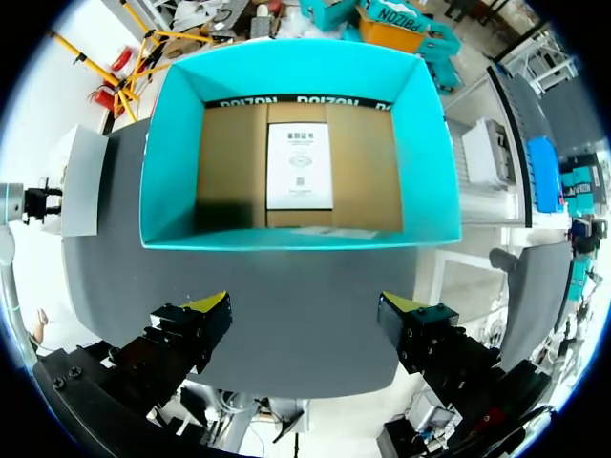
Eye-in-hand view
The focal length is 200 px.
What is the depth separation between the spot at column 271, row 55 and the spot at column 312, row 71, the farther of the two in cm? Format: JSON
=> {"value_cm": 4}
depth from camera for the spot at column 227, row 129
In cm, please. Format: JSON
=> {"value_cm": 34}
Let me know the depth of the spot at column 330, row 360. In cm, please. Format: JSON
=> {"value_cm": 35}
